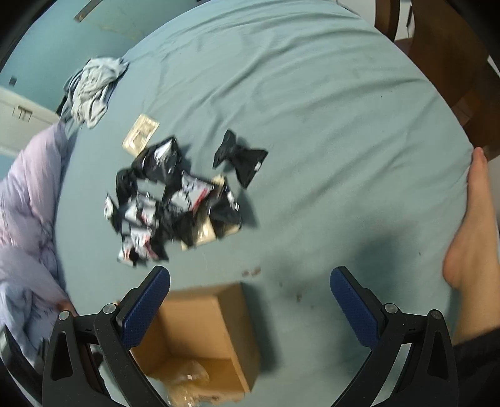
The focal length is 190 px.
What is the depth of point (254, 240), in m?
0.230
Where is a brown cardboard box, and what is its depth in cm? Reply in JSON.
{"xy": [203, 325], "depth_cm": 23.9}
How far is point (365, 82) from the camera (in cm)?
19.8
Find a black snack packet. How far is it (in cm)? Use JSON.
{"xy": [245, 160], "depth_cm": 23.1}
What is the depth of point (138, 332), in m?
0.064
